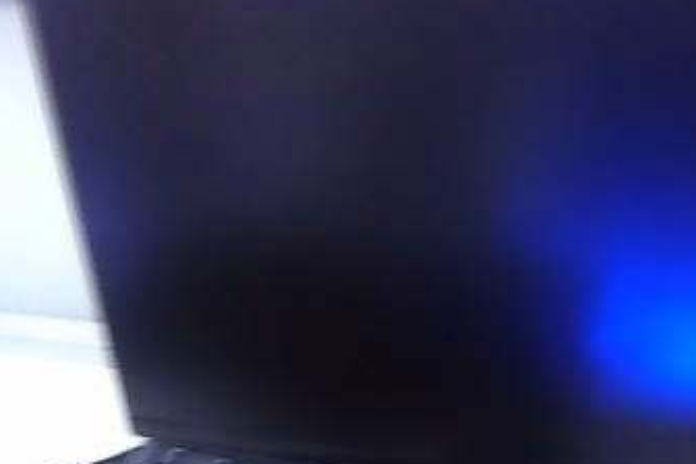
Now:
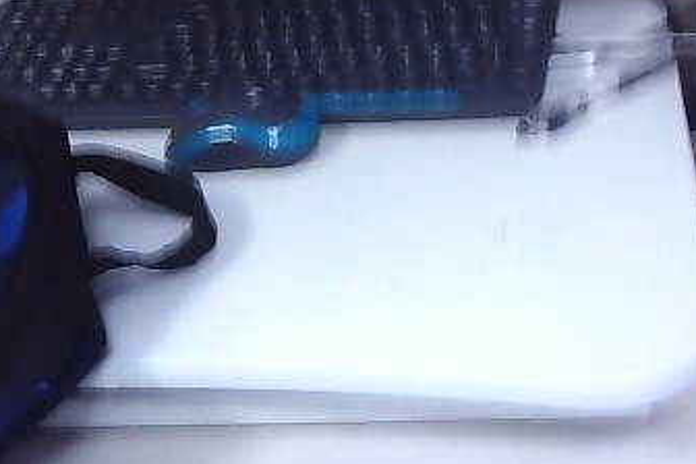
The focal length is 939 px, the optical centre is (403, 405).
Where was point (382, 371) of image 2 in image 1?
out of view
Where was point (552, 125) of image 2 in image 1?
out of view
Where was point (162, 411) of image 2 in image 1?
out of view
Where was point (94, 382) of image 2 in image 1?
out of view
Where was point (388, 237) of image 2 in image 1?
out of view
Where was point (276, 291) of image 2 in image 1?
out of view
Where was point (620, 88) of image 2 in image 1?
out of view
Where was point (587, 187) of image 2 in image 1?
out of view
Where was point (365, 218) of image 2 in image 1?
out of view
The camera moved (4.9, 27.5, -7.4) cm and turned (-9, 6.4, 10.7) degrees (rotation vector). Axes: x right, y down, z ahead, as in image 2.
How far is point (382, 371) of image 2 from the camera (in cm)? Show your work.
In image 1: out of view, so can't triangulate
Estimated depth ≈ 41.6 cm
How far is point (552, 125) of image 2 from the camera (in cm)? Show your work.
In image 1: out of view, so can't triangulate
Estimated depth ≈ 55.3 cm
